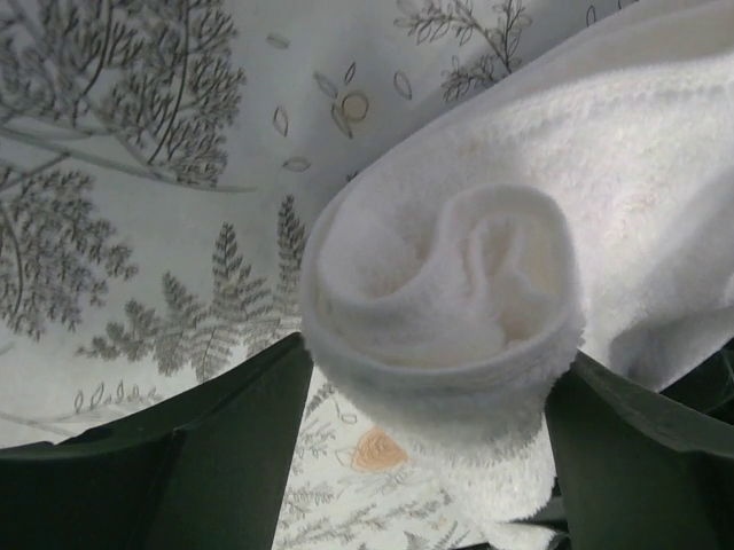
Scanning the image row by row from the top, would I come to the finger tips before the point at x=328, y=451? yes
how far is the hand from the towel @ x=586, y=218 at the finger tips about 7 cm
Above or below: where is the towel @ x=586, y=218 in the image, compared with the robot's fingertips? above
